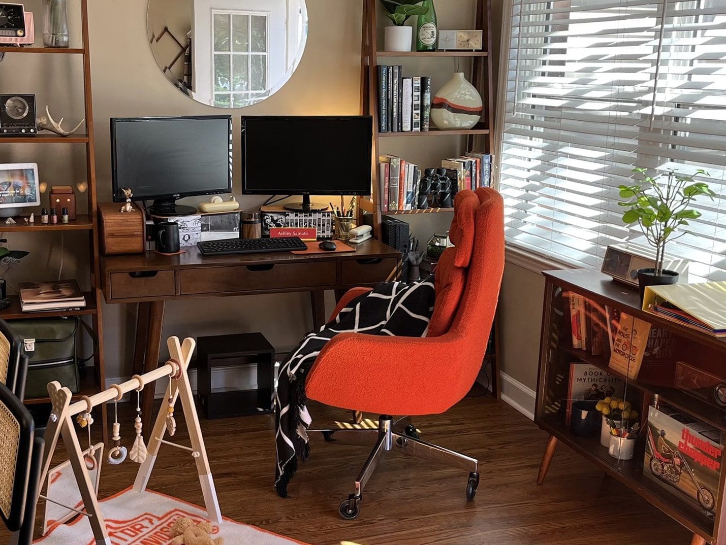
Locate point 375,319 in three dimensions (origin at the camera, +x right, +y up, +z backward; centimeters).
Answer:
(4, -17, -307)

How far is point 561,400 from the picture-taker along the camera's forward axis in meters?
3.15

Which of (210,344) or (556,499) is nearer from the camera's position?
(556,499)

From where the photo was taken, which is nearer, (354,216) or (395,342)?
(395,342)

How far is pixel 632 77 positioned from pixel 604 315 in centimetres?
93

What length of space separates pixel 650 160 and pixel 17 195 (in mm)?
2416

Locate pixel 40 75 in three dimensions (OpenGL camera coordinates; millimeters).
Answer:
(-1311, 803, -3516)

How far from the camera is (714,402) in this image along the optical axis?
2.52 meters

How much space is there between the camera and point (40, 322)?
3.35 m

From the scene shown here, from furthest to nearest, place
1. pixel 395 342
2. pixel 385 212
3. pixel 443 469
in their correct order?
1. pixel 385 212
2. pixel 443 469
3. pixel 395 342

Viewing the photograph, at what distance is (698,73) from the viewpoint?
2.90 m

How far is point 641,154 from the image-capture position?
318 centimetres

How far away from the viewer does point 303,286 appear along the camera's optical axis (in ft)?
11.6

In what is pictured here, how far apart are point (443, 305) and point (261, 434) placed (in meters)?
1.14

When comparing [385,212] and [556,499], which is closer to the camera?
[556,499]

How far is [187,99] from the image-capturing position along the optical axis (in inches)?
147

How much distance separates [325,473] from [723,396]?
143 cm

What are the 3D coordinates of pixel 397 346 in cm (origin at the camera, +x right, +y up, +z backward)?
(11, -23, -274)

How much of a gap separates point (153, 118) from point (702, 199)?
207 centimetres

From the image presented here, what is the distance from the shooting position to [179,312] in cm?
393

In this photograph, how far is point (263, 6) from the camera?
12.4 ft

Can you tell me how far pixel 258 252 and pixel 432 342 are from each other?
3.32 feet

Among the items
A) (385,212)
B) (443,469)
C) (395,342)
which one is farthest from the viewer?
(385,212)
